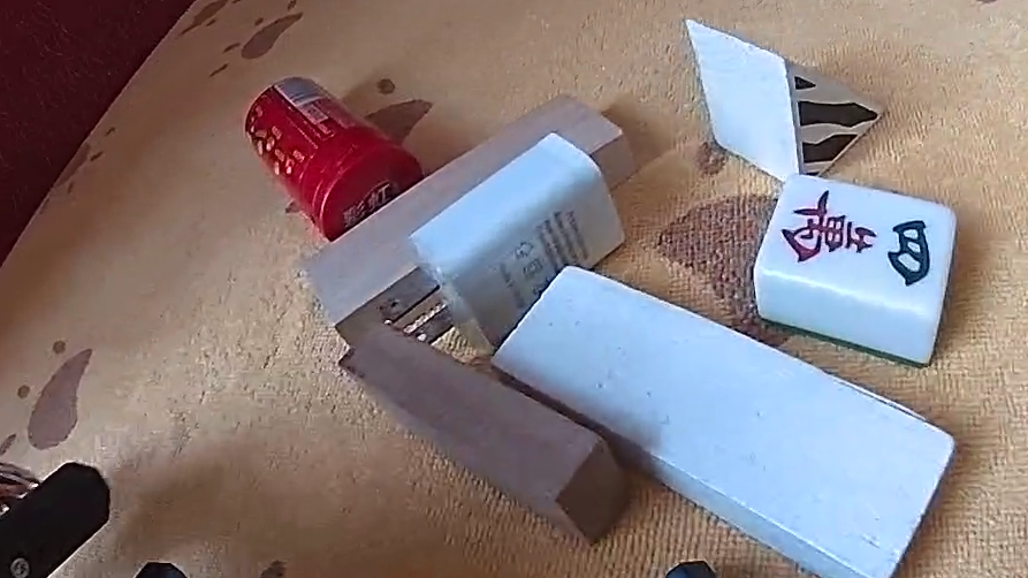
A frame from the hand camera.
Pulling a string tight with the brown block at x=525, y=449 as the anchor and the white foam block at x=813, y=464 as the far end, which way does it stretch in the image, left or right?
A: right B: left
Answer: A
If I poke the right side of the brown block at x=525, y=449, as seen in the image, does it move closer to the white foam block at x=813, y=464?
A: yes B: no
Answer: B
